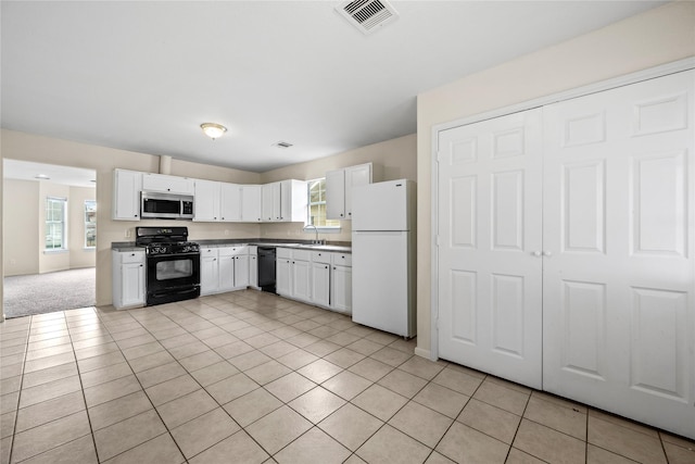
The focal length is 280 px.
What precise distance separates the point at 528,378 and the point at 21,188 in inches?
445

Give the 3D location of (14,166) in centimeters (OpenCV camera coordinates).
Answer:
(-672, -132, 562)

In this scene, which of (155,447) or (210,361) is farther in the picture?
(210,361)

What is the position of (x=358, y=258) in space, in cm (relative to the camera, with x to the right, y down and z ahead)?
(15, 34, 358)

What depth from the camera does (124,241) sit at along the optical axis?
482cm

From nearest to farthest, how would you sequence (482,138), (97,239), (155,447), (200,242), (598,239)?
(155,447), (598,239), (482,138), (97,239), (200,242)

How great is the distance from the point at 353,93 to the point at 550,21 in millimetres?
1625

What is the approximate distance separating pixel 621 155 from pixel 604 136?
0.57 ft

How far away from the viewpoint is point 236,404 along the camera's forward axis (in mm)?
2002

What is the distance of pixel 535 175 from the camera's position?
2.15 m

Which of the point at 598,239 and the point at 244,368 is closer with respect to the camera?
the point at 598,239

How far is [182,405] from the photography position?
1991 millimetres

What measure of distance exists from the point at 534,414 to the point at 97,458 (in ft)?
8.80

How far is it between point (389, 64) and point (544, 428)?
2860 mm

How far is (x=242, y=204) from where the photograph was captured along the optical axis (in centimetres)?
596

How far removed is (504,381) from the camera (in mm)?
2312

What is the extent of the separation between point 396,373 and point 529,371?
104 centimetres

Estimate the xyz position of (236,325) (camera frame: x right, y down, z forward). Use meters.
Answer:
(-1.45, 1.22, 3.64)

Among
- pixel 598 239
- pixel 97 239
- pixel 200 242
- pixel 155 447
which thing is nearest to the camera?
pixel 155 447

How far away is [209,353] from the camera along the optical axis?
282 cm

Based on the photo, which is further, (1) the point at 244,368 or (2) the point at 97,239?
(2) the point at 97,239

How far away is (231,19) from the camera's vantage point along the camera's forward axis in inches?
71.8

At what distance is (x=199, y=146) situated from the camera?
459cm
